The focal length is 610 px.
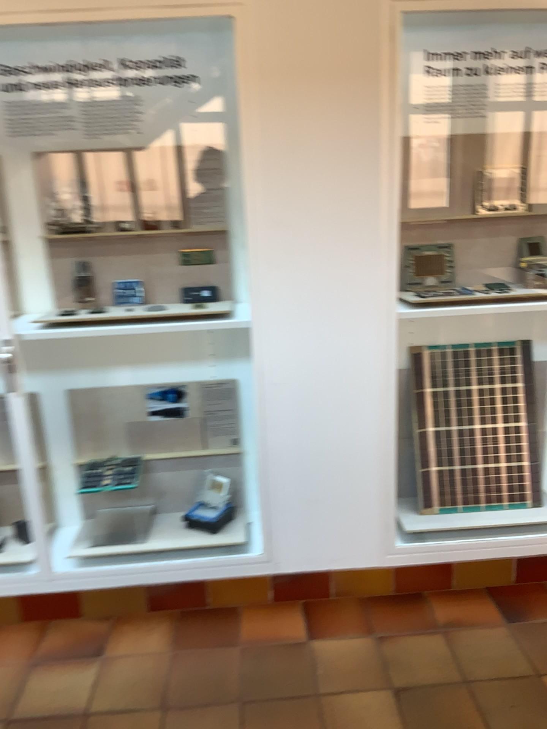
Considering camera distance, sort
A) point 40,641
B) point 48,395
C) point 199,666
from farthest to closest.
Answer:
point 48,395 > point 40,641 > point 199,666

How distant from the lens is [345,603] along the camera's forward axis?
7.89 ft

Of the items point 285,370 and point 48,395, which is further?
point 48,395

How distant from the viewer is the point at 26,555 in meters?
2.38

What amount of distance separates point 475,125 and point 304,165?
2.71 ft

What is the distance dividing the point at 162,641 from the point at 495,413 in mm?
1629

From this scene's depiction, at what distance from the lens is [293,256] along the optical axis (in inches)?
83.3

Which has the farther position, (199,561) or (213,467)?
(213,467)

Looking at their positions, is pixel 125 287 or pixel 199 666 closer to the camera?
pixel 199 666

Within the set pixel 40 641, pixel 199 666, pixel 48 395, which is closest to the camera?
pixel 199 666

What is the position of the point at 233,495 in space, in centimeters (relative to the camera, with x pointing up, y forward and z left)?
(-62, 273, 17)

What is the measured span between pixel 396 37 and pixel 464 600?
2.15m

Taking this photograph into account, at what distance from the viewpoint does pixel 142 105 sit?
7.57ft

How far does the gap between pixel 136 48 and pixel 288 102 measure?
0.65 m

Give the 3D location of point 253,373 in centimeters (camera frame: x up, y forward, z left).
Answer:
(-6, 223, 7)

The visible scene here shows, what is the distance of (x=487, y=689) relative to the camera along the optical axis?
1987 mm

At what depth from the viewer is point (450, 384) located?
8.66 feet

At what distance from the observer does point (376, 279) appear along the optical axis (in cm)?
217

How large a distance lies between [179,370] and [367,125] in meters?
1.22

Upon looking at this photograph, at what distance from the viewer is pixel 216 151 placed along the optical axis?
7.64 feet

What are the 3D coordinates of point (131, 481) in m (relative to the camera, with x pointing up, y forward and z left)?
(-0.54, 2.65, 0.61)

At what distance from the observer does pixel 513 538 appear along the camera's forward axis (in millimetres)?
2512

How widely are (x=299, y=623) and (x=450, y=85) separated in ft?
7.03
